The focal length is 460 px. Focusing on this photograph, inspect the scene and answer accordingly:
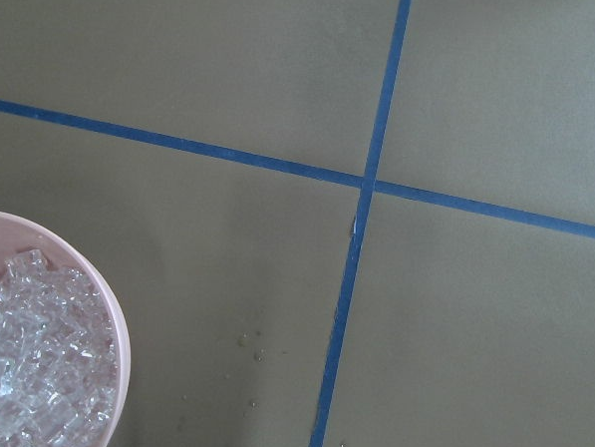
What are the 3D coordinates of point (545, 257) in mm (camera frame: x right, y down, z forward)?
(206, 29, 384)

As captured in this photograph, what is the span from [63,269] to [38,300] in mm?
27

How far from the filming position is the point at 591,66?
0.410 m

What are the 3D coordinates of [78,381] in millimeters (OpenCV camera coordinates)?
(-152, 110, 317)

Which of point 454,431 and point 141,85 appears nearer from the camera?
point 454,431

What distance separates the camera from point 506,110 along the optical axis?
0.403 meters

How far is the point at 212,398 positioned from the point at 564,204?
33.2 centimetres

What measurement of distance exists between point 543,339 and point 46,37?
495mm

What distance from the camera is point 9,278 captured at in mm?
333

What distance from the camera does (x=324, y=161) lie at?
0.393 meters

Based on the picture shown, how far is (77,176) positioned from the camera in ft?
1.267

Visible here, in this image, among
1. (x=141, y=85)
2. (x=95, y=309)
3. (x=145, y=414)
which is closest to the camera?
(x=95, y=309)

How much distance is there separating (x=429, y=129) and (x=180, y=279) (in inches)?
9.65

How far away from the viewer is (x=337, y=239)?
383 mm

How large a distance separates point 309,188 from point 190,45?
0.542 feet

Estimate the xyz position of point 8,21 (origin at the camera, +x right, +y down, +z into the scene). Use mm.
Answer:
(-258, -180, 406)

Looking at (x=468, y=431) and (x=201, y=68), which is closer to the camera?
(x=468, y=431)

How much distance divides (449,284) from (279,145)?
183 mm

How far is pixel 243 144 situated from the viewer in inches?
15.49

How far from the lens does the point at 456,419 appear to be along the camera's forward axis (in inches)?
14.30

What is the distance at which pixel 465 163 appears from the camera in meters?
0.395

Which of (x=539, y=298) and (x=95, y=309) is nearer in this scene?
(x=95, y=309)

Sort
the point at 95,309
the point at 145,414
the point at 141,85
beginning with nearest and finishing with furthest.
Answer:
the point at 95,309, the point at 145,414, the point at 141,85
